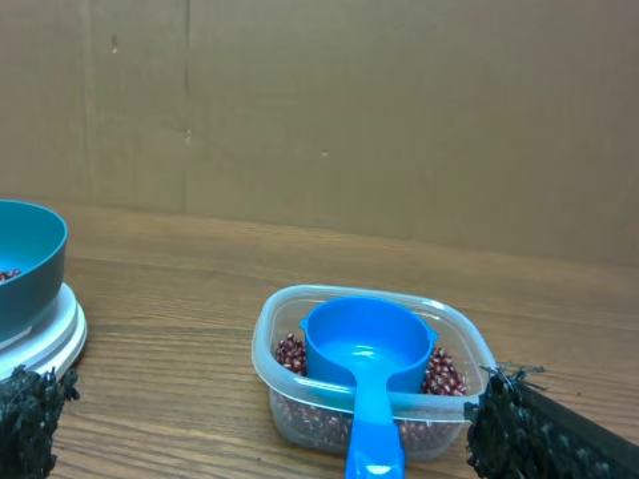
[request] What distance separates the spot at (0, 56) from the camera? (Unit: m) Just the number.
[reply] 0.542
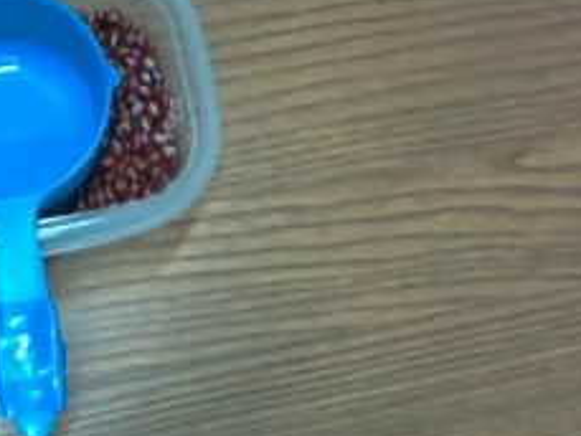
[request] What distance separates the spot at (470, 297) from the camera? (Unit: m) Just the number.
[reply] 0.426
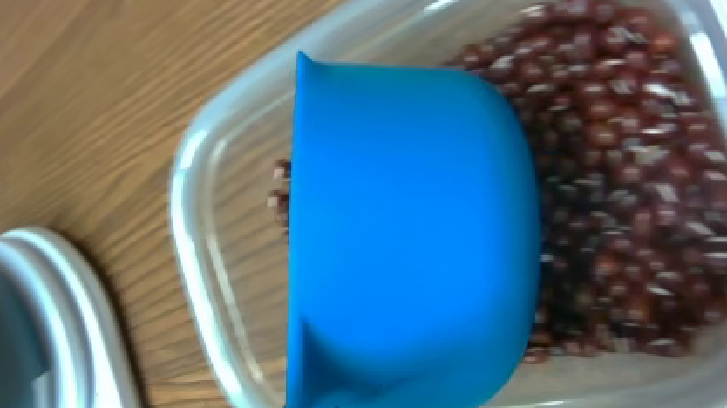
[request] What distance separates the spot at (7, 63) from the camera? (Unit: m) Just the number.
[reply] 0.363
